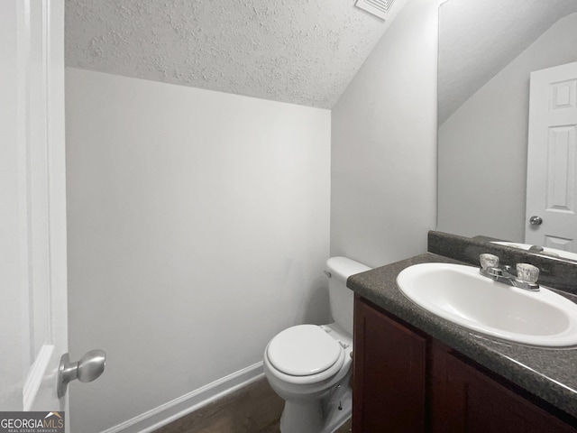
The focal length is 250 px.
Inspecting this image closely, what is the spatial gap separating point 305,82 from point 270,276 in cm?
125

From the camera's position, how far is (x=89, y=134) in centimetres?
109

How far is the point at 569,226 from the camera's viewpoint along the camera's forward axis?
88 centimetres

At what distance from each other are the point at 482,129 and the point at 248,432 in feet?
6.12

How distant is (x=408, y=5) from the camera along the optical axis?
1276 mm

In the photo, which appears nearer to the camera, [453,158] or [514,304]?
[514,304]

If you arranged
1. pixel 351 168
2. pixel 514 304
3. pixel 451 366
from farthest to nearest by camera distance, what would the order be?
pixel 351 168
pixel 514 304
pixel 451 366

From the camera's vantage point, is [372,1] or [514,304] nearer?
[514,304]

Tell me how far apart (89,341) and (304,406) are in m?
1.07

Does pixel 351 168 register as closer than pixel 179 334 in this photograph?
No

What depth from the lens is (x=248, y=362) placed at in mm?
1637

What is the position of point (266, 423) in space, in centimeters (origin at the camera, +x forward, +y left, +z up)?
(137, 12, -114)

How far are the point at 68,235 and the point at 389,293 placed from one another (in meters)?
1.32

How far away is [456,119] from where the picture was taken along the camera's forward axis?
3.77 ft

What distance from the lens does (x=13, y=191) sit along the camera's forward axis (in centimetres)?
31

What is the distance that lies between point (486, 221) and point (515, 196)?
0.14 metres

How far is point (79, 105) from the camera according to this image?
3.46ft

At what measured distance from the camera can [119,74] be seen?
1124mm

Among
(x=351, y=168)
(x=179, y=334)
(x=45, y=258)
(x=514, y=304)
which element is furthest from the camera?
(x=351, y=168)

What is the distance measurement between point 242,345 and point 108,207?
44.0 inches

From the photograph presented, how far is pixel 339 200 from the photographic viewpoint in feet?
5.92

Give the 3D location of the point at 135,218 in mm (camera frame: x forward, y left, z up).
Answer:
(1215, 747, -11)

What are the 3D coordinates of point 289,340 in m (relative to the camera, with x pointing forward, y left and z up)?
(1.35, -0.01, -0.67)
